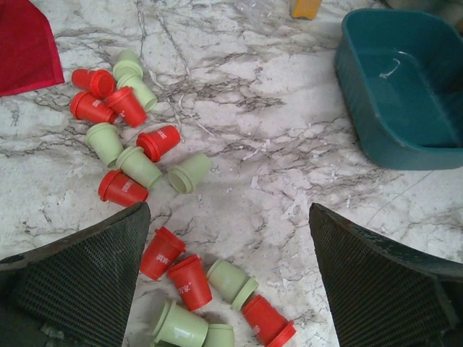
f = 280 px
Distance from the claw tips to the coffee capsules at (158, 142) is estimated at 0.18 m.
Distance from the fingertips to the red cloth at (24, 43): 0.40 m.
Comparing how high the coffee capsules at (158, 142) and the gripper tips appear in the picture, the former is higher.
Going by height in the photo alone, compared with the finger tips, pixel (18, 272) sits lower.
